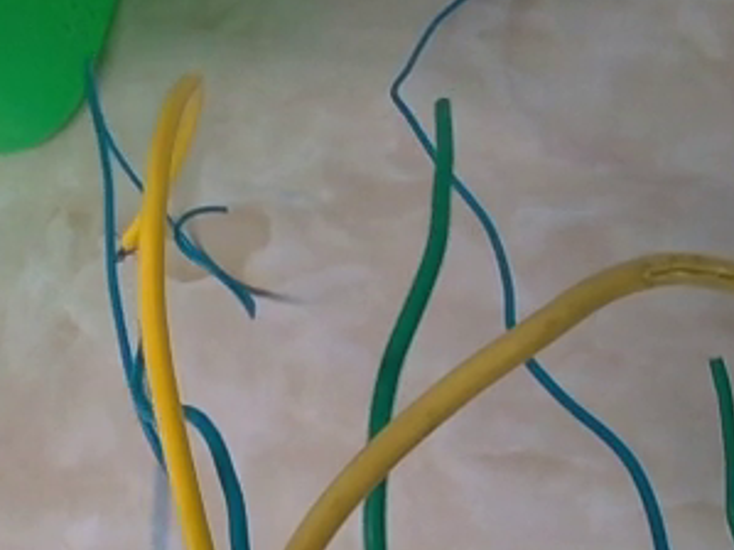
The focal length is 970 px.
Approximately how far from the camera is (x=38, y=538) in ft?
0.923

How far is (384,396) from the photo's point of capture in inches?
10.17

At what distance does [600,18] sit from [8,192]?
0.647 ft

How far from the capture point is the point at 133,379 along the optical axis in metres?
0.288

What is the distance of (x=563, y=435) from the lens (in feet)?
0.799

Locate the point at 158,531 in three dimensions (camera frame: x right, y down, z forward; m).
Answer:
(-0.060, 0.074, 0.270)

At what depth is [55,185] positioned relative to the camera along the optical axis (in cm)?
32.1

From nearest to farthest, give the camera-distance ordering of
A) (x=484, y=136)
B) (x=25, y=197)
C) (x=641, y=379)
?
(x=641, y=379)
(x=484, y=136)
(x=25, y=197)

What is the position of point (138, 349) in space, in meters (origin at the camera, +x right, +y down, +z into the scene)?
(-0.070, 0.023, 0.290)

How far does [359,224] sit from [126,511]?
108 millimetres

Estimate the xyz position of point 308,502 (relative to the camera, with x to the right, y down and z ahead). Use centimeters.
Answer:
(-1.6, 6.2, 25.8)

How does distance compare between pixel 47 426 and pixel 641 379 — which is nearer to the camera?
pixel 641 379

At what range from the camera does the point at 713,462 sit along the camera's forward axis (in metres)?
0.231

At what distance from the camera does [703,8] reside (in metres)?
0.267

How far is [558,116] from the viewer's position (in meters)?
0.270

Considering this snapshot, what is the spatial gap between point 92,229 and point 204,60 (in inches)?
2.59

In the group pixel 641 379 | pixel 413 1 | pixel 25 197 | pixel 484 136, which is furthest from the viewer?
pixel 25 197

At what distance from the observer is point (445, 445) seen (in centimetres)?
25.2

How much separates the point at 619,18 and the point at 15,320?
20.3cm

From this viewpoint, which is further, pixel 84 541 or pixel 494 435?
pixel 84 541

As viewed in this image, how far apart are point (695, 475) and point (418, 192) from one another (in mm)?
103

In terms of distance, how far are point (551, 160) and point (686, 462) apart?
85 mm

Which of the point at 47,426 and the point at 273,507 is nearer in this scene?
the point at 273,507
